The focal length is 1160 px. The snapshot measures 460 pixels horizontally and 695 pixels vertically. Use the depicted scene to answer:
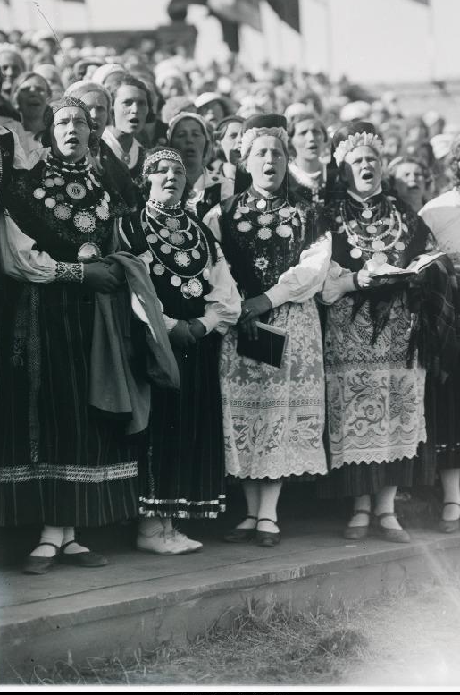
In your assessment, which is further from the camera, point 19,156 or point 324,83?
point 324,83

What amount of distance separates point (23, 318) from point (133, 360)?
488 millimetres

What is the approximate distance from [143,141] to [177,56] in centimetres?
78

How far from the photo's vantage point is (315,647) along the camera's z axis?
4.84 meters

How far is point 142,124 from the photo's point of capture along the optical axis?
5.57m

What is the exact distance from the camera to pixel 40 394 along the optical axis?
4.76 meters

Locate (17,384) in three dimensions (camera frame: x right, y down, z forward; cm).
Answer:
(-87, 15, 473)

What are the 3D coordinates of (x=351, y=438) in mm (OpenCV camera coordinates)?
(564, 423, 5394)

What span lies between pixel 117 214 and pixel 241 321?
73 centimetres

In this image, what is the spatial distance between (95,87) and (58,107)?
45 cm

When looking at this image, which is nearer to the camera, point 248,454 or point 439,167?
point 248,454

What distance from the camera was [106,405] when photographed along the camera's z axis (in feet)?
15.7

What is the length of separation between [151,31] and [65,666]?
2836 millimetres

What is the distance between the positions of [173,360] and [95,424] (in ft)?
1.42

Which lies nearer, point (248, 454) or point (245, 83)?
point (248, 454)

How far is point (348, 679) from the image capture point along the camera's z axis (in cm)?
477

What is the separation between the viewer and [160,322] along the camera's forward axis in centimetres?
491

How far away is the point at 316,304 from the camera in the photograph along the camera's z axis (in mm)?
5413

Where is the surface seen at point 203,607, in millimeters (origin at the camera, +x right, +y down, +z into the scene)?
(-110, 1072, 4791)

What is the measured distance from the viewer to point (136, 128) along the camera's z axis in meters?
5.53

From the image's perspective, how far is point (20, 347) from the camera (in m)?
4.76
